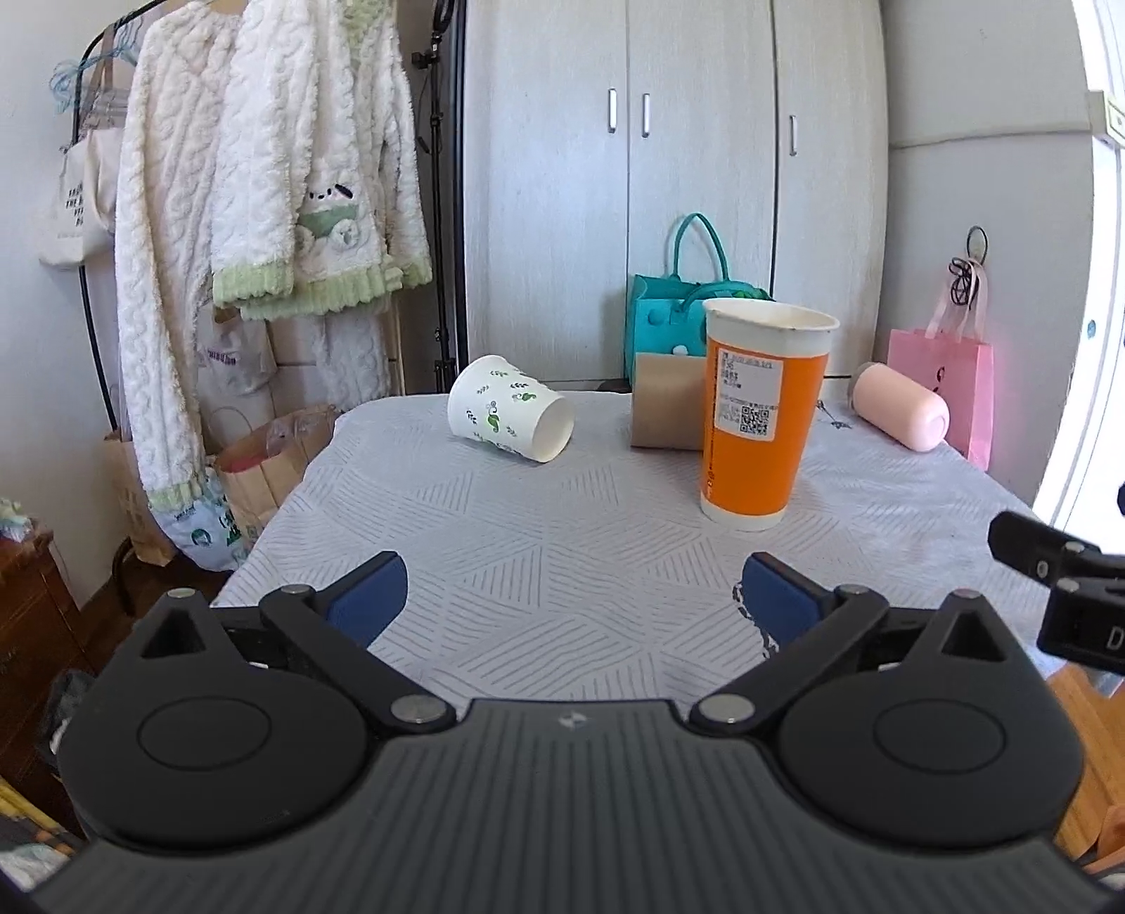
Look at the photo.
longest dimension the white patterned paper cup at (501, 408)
Around 3.9 inches.
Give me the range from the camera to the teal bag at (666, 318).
Around 37.1 inches.
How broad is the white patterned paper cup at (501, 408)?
Around 2.4 inches.
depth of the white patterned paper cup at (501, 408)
Around 15.4 inches.
